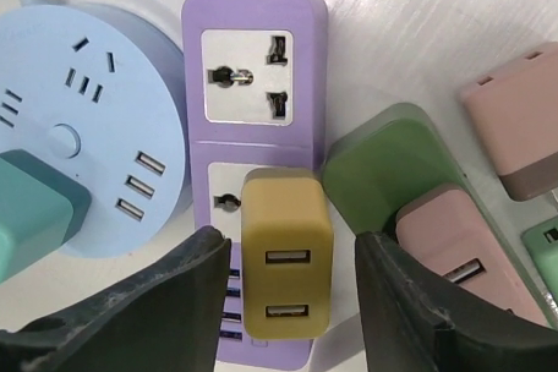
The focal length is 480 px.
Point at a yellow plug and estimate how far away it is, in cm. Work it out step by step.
Pixel: (286, 225)
Edges: (242, 253), (332, 253)
Apparent size = 332 - 242 = 90 px
True size: about 2.6 cm
Distance from the camera = focal length * true size / apparent size = 480 * 2.6 / 90 = 13.9 cm
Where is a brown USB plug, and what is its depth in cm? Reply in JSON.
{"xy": [542, 121], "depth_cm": 16.5}
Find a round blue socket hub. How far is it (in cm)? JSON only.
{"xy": [77, 87], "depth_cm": 19.2}
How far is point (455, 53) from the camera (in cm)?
18.7
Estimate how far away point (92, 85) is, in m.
0.190
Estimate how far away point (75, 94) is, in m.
0.193
